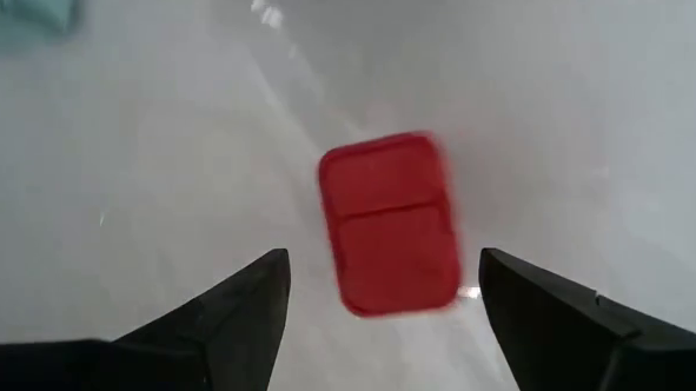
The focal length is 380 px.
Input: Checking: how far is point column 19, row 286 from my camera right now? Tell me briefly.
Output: About 28.3 cm from the camera.
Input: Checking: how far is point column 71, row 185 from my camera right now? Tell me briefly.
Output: About 26.5 cm from the camera.
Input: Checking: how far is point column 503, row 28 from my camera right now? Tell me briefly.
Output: About 19.7 cm from the camera.
